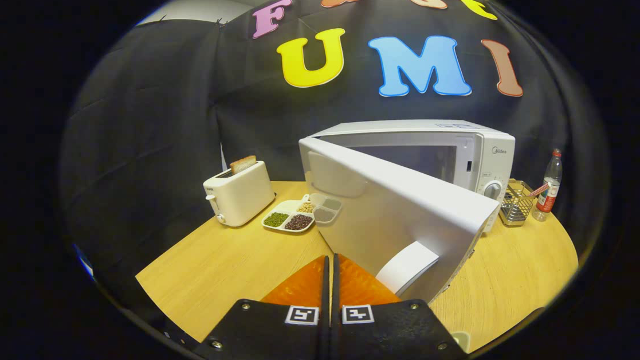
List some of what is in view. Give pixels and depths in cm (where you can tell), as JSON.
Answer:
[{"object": "white toaster", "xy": [239, 196], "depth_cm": 50.9}, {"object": "round wooden table", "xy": [220, 267], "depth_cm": 35.3}, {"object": "wire basket", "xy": [516, 204]}, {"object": "plastic bottle", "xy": [554, 183]}, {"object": "white microwave", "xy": [478, 147], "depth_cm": 22.4}]

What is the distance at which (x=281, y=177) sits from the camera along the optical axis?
89.7 cm

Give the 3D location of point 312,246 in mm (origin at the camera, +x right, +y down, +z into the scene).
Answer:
(-19, 173, 401)

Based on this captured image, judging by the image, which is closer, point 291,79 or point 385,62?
point 385,62

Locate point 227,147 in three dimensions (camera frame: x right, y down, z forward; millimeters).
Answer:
(-507, -205, 921)

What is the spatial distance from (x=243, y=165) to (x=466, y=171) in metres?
0.567

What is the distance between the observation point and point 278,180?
2.974 ft

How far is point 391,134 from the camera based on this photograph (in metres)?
0.288

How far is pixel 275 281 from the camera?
1.012ft

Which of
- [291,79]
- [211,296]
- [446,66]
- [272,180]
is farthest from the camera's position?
[272,180]

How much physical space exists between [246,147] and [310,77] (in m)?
0.495

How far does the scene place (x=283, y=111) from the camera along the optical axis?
0.760 metres

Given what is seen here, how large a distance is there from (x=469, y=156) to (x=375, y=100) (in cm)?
48.1

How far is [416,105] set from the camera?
561 millimetres

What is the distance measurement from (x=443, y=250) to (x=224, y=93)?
1.082 m

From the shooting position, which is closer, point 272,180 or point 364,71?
point 364,71

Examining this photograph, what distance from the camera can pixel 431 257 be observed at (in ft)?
0.309

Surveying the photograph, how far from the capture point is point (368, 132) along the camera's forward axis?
0.303m
